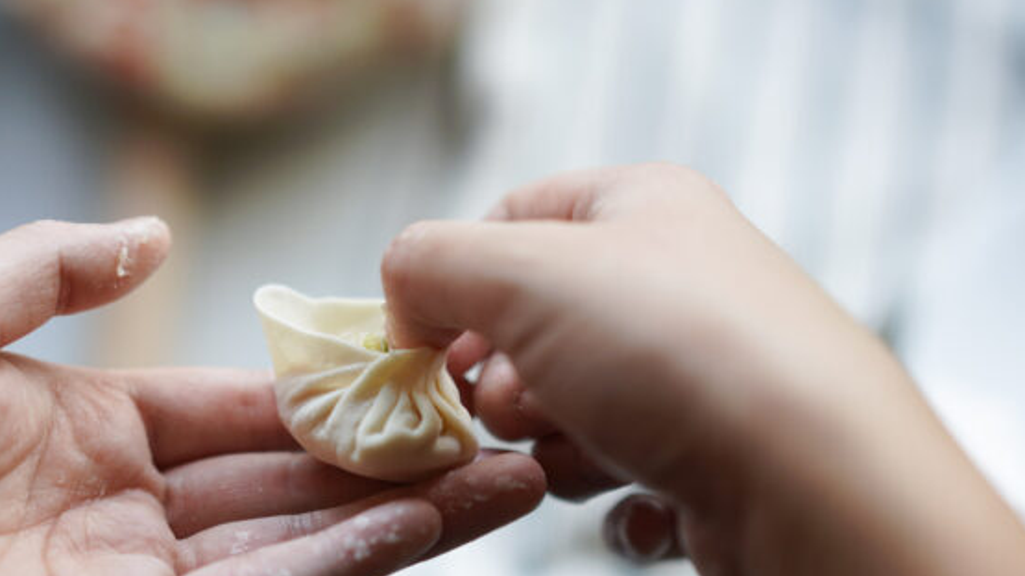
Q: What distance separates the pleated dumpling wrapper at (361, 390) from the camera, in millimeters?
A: 294
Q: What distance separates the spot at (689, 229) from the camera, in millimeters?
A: 258
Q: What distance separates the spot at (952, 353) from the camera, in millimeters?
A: 390
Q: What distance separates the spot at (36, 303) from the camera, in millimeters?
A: 279
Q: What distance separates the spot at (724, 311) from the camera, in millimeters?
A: 243
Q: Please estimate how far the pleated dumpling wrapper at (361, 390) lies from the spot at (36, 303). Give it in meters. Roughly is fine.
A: 0.06
